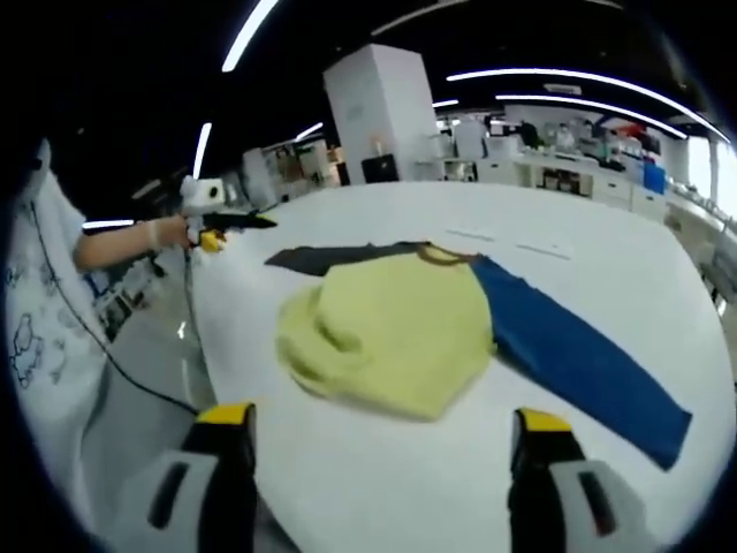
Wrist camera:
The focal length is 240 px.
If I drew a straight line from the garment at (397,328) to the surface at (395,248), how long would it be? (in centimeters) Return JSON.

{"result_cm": 24.6}

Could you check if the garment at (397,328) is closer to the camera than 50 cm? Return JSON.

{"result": true}

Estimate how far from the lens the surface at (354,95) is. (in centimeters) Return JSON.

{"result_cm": 228.7}

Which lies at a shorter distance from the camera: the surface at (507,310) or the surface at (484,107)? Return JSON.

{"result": "surface at (507,310)"}

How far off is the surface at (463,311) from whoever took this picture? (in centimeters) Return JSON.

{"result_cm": 31.5}

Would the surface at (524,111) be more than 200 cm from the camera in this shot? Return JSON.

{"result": true}

